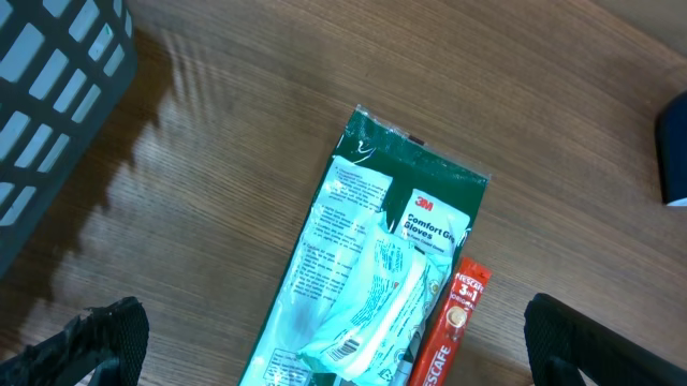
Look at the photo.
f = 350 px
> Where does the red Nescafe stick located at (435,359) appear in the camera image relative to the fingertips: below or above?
Below
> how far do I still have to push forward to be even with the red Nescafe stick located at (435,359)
~125mm
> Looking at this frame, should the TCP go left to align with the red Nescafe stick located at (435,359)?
No
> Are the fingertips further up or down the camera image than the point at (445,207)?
Down
